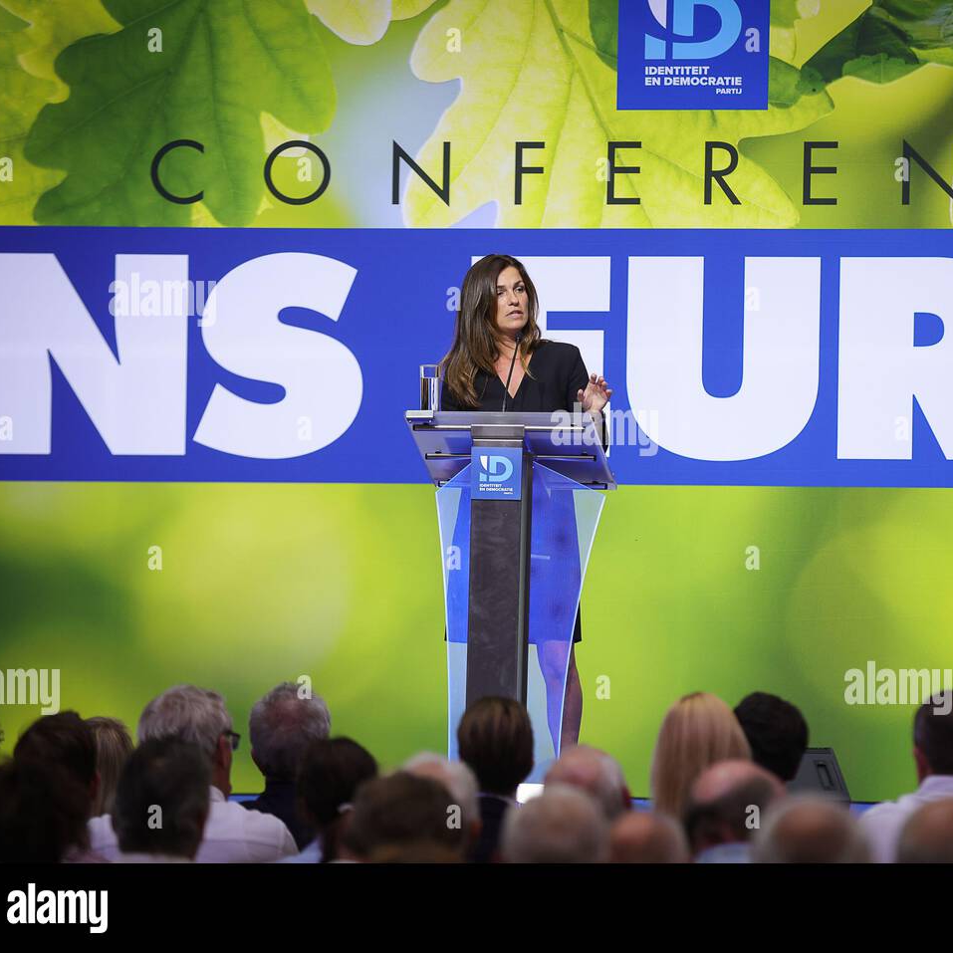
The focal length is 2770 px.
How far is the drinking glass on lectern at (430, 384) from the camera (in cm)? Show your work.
Edge pixels: (430, 364), (430, 410)
Real span ≈ 13.0 cm
Apparent span = 410 - 364 = 46 px
Distance = focal length · real span / apparent span = 2770 · 13.0 / 46 = 782.8 cm
